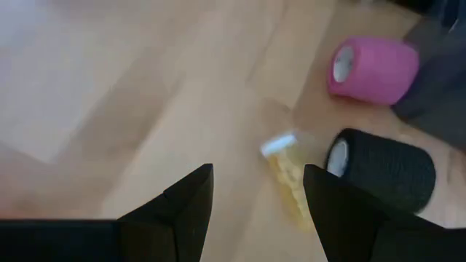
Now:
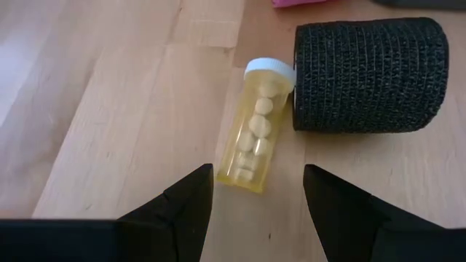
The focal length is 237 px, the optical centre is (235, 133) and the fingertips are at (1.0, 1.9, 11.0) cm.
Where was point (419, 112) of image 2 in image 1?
[415, 200]
